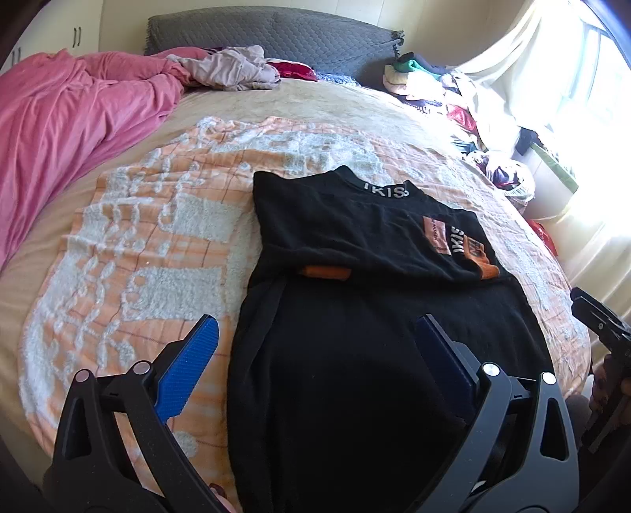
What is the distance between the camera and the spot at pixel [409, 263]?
Approximately 10.2 in.
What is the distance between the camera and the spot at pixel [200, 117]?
Approximately 22.7 in.
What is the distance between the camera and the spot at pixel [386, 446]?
Approximately 5.5 in.
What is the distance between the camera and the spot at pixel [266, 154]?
Approximately 15.4 in.
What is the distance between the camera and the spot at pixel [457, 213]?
Approximately 15.3 in.
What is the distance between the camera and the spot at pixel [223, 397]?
Approximately 6.0 in.
